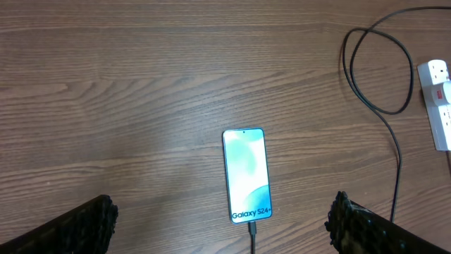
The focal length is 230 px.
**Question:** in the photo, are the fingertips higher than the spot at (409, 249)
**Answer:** Yes.

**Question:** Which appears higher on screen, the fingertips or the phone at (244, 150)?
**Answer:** In the image, the phone at (244, 150) appears higher than the fingertips.

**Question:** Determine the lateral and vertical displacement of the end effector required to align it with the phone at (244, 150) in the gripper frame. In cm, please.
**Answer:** Move 3.3 cm right and 13.9 cm down.

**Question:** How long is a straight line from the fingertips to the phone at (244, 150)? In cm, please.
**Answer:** That's about 30.5 cm.

